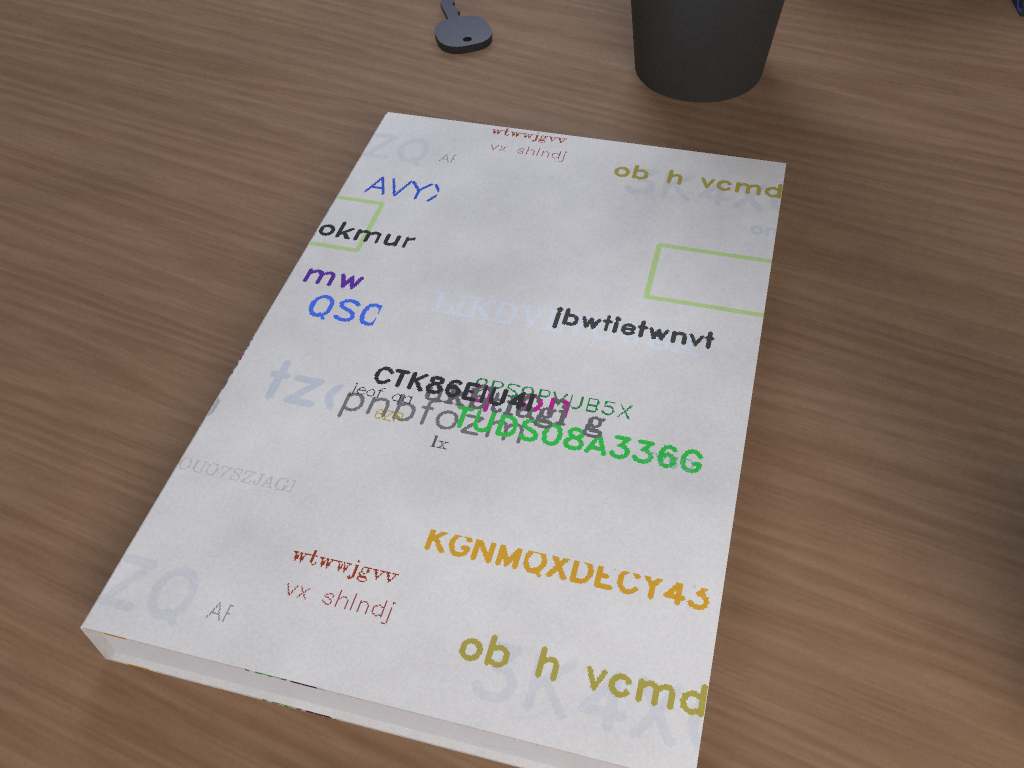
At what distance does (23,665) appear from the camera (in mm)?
253

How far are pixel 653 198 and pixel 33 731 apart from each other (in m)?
0.242

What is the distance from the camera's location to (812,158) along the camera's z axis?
0.375 m

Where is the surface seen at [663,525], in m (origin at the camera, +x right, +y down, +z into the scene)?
(0.039, 0.036, 0.251)

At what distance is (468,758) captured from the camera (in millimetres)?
233

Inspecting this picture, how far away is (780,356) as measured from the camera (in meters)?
0.311

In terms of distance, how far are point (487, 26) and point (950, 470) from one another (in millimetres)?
280

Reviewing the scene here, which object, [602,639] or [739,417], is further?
[739,417]

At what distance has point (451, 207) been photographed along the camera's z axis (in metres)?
0.336

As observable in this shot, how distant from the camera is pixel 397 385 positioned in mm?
285

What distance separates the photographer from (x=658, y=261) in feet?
1.032

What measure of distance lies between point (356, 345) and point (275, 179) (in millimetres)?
117

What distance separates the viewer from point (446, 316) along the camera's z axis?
0.302m

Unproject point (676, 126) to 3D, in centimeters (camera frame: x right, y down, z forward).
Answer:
(6.6, -10.3, 39.2)

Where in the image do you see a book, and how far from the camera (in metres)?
[477,454], 0.268 metres

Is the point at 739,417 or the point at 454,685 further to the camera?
the point at 739,417

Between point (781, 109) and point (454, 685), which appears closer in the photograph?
point (454, 685)

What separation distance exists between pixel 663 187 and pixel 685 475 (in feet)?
0.396
